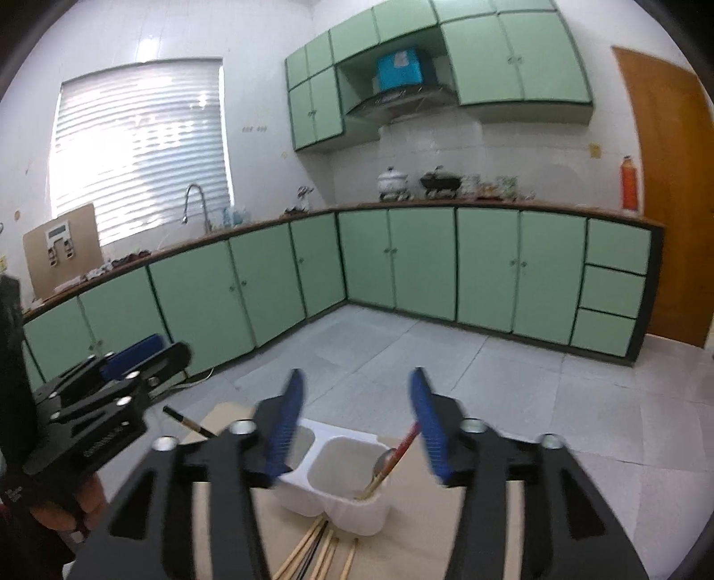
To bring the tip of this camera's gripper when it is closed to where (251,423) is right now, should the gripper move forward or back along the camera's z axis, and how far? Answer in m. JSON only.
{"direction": "back", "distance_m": 0.053}

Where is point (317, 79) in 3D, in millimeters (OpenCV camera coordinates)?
(-330, -1855, 1677)

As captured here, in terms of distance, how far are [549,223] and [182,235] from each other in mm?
2251

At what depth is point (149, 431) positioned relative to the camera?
3.219ft

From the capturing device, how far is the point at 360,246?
76.98 inches

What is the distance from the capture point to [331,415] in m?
1.11

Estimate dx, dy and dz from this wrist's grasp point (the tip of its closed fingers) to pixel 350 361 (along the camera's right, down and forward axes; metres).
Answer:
(-0.038, 0.278, 1.357)

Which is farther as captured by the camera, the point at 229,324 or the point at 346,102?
the point at 346,102

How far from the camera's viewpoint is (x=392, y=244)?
5.788 feet

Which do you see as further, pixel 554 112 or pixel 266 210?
pixel 266 210

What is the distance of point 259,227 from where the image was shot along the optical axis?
153.2 cm

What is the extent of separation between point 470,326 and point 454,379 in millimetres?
501

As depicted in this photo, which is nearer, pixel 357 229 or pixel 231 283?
pixel 231 283

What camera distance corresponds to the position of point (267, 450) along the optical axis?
0.07 m

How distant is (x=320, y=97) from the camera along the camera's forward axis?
1739 millimetres

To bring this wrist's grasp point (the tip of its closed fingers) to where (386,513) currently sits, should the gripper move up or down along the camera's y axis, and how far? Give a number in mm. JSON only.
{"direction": "down", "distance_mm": 194}

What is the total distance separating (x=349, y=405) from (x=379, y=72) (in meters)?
2.21

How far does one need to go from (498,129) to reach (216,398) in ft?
7.94

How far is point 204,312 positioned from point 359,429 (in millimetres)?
1031

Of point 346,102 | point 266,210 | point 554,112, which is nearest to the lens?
point 554,112

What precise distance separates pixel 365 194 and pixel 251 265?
137.0cm

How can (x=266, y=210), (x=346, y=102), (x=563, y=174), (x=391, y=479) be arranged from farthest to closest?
(x=266, y=210)
(x=346, y=102)
(x=563, y=174)
(x=391, y=479)

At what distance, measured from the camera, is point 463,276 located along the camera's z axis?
1502 millimetres

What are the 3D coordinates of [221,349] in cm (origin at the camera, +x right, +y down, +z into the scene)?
(-80.0, 26.5, 146.5)

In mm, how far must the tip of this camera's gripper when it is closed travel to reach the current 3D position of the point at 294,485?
159

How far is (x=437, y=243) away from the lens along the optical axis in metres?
1.54

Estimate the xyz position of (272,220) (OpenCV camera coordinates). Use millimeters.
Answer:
(-529, -528, 1612)
